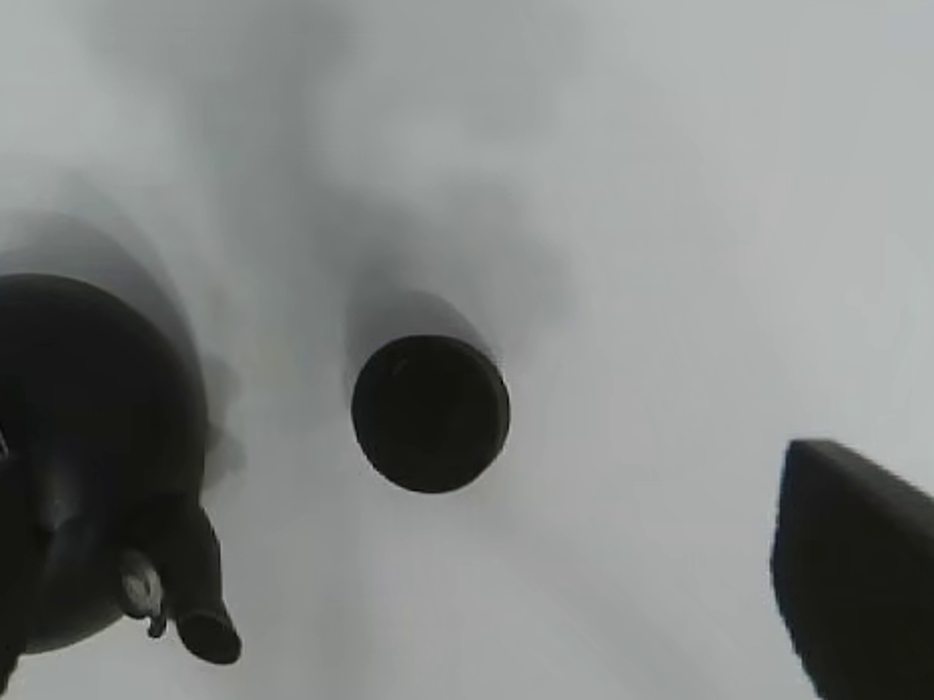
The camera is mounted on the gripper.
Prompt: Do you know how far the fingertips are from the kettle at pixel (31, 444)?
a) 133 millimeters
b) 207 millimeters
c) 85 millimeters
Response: b) 207 millimeters

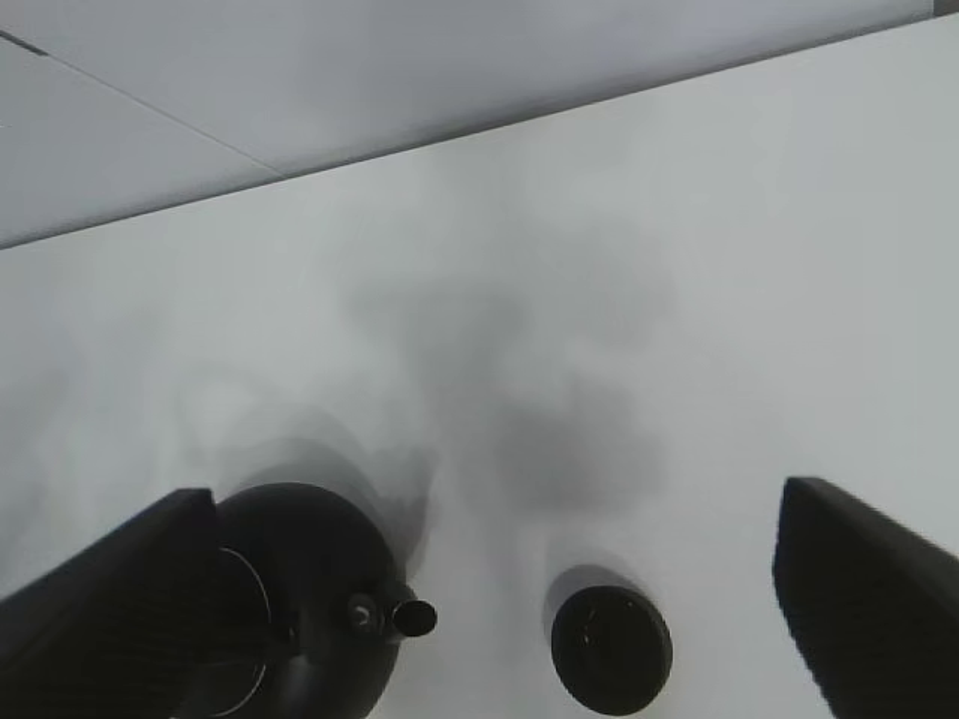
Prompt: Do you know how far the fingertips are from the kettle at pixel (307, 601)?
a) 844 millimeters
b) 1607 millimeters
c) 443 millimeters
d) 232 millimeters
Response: d) 232 millimeters

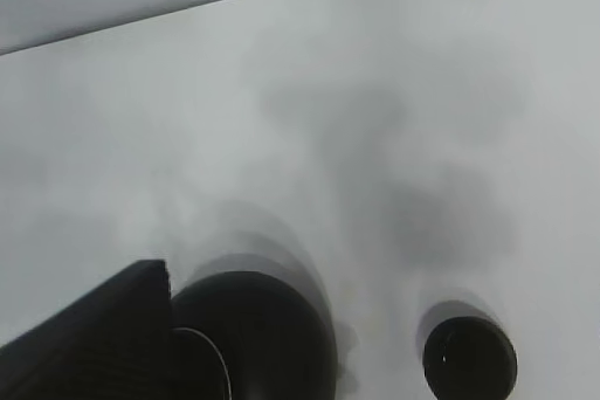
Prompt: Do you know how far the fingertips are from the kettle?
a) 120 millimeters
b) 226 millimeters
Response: b) 226 millimeters

